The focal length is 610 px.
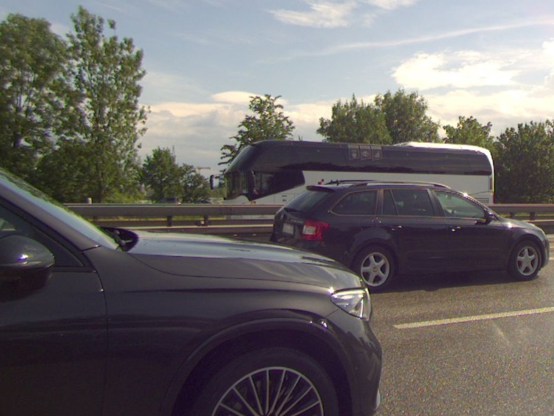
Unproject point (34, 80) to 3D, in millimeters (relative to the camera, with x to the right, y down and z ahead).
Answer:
(-12137, -6367, 33940)

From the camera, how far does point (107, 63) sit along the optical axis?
3551 cm

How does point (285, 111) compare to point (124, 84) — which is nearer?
point (124, 84)

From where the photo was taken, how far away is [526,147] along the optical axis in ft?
140

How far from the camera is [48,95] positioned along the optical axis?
34094 mm

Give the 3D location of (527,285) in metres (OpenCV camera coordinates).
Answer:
(3.58, 1.08, 8.25)

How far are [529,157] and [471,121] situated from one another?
54.6 feet

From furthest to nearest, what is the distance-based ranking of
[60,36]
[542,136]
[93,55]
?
[542,136], [60,36], [93,55]

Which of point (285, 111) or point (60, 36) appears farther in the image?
point (285, 111)

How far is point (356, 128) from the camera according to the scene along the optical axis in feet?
132

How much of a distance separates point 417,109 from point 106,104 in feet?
72.2

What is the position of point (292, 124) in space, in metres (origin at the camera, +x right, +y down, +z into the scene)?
(1.35, -6.41, 48.43)

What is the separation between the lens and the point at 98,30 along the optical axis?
113 feet

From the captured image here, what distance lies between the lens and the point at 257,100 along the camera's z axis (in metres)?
48.3

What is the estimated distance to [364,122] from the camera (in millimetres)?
39510

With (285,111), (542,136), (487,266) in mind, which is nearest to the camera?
(487,266)

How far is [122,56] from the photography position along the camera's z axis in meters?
34.6

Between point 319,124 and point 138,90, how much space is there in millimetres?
11168

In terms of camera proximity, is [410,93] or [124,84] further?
[410,93]

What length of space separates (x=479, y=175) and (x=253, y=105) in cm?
2488

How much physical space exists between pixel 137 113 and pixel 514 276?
32.5m

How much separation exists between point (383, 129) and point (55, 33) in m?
20.5

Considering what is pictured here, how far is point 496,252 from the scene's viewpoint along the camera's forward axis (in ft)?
28.5
